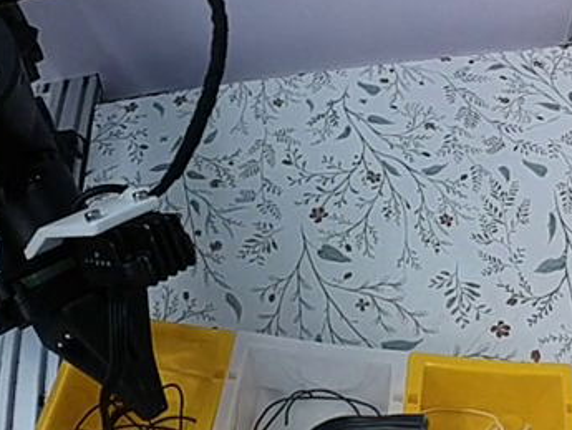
### From this vantage point, how far off is pixel column 562, row 103?
That's 64.6 cm.

### How long would a straight line from pixel column 148, row 384 to pixel column 562, row 103 be?
59.8 cm

### Tell me the distance from the viewpoint to pixel column 135, row 118.
Estimated at 67.1 cm.

